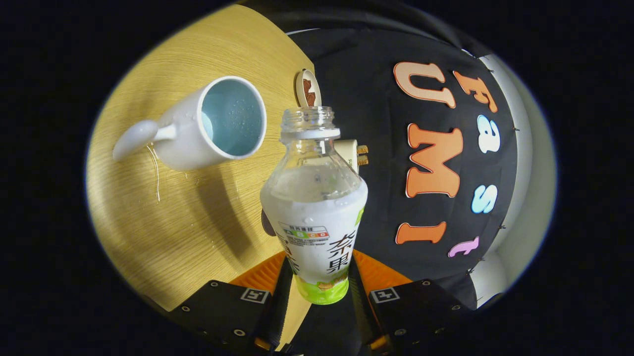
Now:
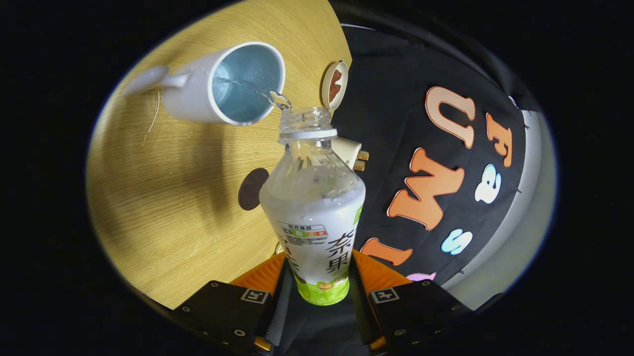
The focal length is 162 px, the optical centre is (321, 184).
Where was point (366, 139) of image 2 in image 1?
[358, 133]
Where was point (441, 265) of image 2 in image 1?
[480, 227]
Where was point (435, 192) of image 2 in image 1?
[442, 159]
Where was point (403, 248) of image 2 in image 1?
[436, 223]
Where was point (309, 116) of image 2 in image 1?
moved
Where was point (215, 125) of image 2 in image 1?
[218, 166]
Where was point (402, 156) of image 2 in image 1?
[398, 137]
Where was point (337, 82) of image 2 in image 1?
[309, 90]
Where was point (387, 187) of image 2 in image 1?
[396, 171]
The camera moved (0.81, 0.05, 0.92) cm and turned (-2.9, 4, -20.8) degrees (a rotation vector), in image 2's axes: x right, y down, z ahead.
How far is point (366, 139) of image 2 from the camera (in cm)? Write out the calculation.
In image 1: (358, 133)
Lens distortion: too large to triangulate
Depth ~ 64.4 cm
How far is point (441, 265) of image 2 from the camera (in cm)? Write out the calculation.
In image 1: (480, 227)
Lens distortion: too large to triangulate
Depth ~ 66.3 cm
